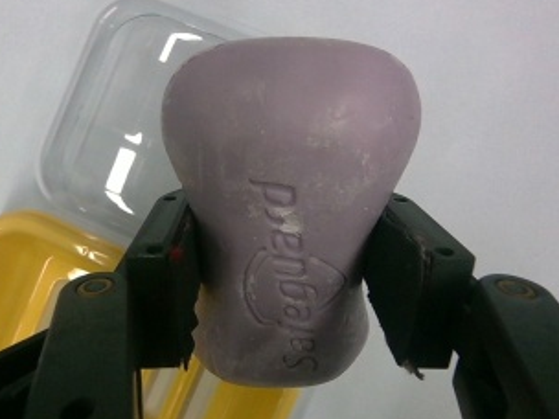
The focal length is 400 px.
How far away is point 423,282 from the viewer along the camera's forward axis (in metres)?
0.07

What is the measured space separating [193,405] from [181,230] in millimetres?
115

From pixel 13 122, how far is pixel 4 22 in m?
0.04

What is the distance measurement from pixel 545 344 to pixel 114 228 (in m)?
0.16

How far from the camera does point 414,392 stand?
175mm

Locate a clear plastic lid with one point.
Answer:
(102, 133)

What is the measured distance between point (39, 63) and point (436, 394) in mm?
225

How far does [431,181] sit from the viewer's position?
0.17m

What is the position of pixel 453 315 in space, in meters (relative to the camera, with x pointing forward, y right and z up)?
(0.076, 0.031, -0.019)

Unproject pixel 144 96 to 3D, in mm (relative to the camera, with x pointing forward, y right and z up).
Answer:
(170, -59, 50)

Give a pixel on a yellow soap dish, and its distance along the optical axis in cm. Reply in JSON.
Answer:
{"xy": [28, 291], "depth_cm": 15.8}

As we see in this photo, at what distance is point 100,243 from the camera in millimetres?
138

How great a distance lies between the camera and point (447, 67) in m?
0.17

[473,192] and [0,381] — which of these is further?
[473,192]

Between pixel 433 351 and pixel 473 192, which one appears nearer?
pixel 433 351

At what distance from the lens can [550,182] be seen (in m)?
0.18

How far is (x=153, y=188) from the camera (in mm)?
171

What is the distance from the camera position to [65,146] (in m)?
0.17
